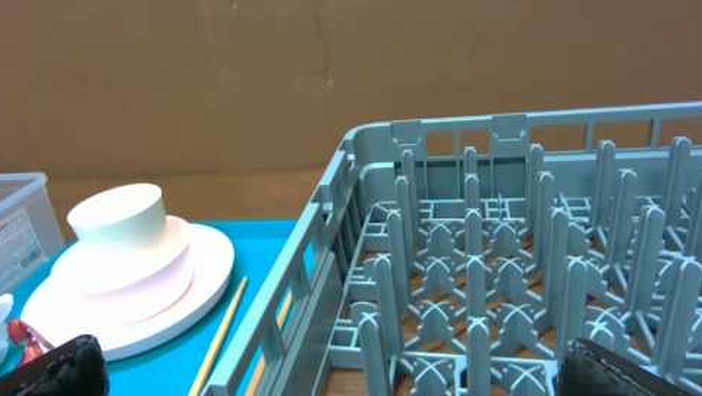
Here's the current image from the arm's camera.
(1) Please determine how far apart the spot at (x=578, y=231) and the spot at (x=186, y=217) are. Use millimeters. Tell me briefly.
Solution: Estimated: 427 millimeters.
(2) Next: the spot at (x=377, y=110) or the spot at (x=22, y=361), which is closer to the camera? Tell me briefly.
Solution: The spot at (x=22, y=361).
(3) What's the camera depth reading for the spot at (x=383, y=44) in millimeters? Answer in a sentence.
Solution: Its depth is about 555 millimeters.
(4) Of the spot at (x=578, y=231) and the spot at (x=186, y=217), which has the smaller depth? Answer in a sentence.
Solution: The nearer one is the spot at (x=578, y=231).
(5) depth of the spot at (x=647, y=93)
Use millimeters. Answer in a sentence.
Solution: The depth is 531 millimeters.
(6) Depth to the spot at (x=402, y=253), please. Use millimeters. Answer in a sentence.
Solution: Its depth is about 370 millimeters.
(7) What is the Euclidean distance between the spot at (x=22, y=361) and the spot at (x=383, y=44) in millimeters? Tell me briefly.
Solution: 465 millimeters
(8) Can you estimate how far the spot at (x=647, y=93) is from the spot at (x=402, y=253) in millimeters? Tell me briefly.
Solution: roughly 364 millimeters
